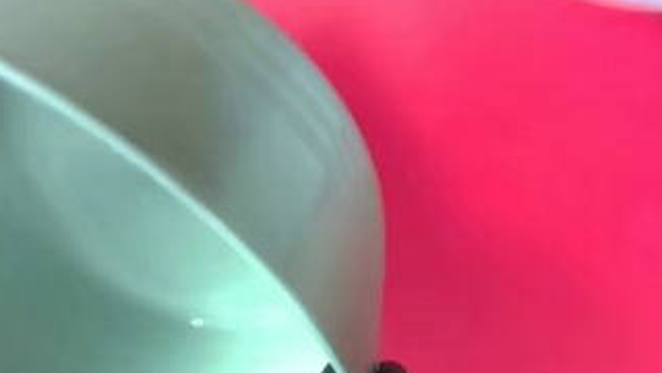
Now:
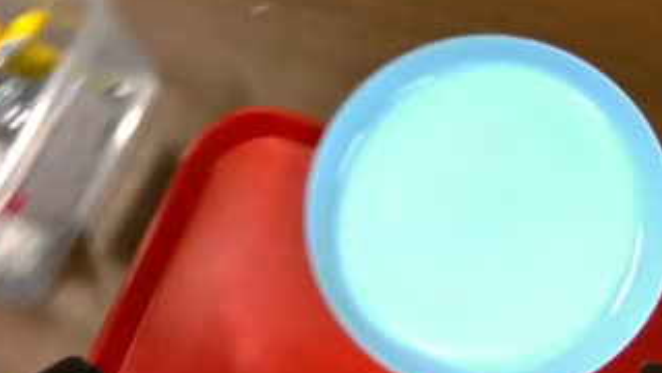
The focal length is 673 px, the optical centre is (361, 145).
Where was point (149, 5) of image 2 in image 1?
out of view
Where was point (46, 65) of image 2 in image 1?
out of view
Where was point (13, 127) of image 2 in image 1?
out of view
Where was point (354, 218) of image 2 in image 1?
out of view
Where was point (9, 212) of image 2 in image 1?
out of view
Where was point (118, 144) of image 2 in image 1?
out of view
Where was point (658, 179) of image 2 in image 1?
out of view
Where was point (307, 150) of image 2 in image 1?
out of view
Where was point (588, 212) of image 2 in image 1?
out of view
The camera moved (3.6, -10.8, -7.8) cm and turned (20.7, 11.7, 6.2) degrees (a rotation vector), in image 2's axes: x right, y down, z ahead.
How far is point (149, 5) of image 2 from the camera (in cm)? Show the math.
In image 1: out of view, so can't triangulate
Depth ≈ 46.2 cm
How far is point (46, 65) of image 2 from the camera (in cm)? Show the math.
In image 1: out of view, so can't triangulate
Depth ≈ 40.6 cm
